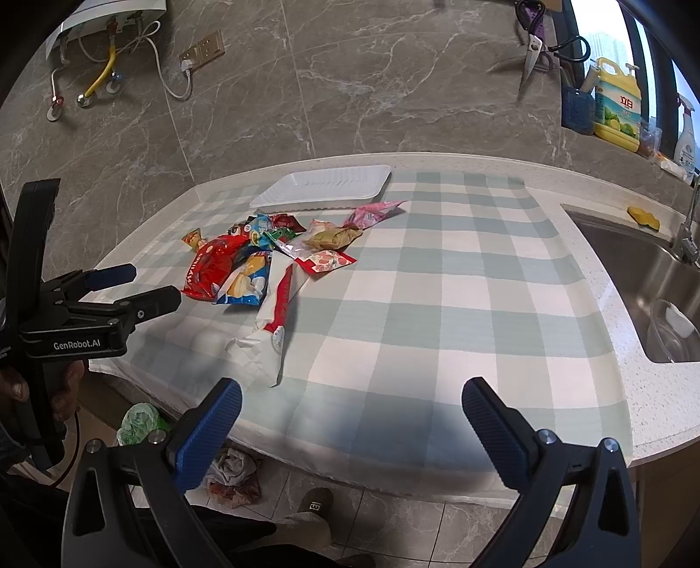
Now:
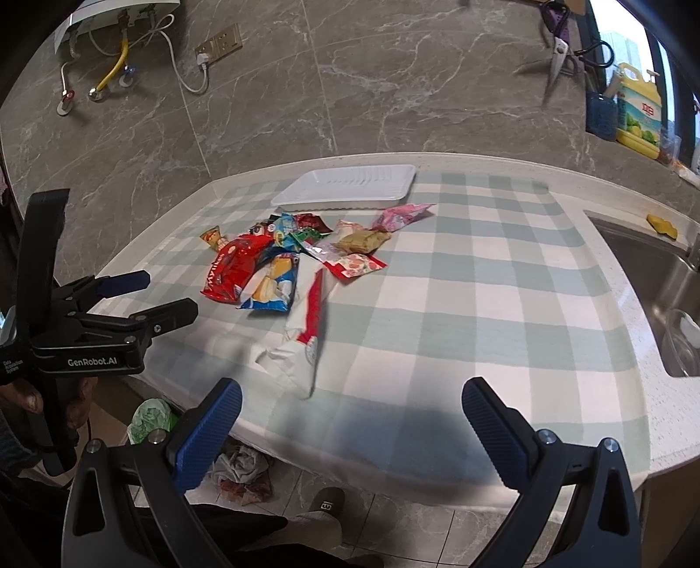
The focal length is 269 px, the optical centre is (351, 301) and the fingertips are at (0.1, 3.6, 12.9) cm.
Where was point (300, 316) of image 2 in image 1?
[269, 308]
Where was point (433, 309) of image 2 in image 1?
[399, 300]
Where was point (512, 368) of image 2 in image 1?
[478, 354]
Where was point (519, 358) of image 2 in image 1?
[485, 344]
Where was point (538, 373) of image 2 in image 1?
[505, 359]
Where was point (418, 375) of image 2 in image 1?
[382, 362]
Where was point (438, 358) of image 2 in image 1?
[402, 345]
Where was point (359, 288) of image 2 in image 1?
[329, 282]
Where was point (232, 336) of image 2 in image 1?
[208, 331]
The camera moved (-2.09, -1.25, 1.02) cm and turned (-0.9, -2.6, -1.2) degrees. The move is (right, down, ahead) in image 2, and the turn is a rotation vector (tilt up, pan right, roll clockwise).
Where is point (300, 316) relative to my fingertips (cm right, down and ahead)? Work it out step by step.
Same point in image 1: (269, 308)
Lens distortion: too large to triangulate
Depth: about 24.9 cm
Right of the camera = (x - centre x) * depth / focal length = (300 - 351) * 24.9 / 269 = -4.7 cm
Down from the camera = (y - centre y) * depth / focal length = (316 - 301) * 24.9 / 269 = 1.4 cm
From the fingertips = (right, down, depth) - fingertips = (-4.7, 1.4, 24.9) - (0.1, 3.6, 12.9) = (-4.8, -2.2, 12.0) cm
Would the fingertips close on that exact spot? no
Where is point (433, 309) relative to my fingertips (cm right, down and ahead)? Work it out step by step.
Same point in image 1: (399, 300)
Lens distortion: too large to triangulate
Depth: about 26.5 cm
Right of the camera: about 8.4 cm
Down from the camera: about 0.8 cm
From the fingertips = (right, down, depth) - fingertips = (8.4, 0.8, 26.5) - (0.1, 3.6, 12.9) = (8.3, -2.8, 13.6) cm
Would the fingertips close on that exact spot? no
